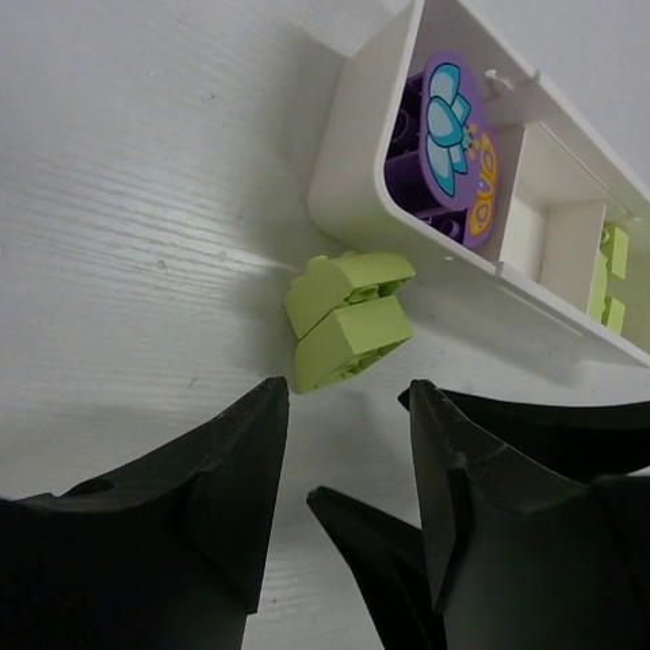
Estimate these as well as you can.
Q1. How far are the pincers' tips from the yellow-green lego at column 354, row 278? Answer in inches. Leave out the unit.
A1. 2.1

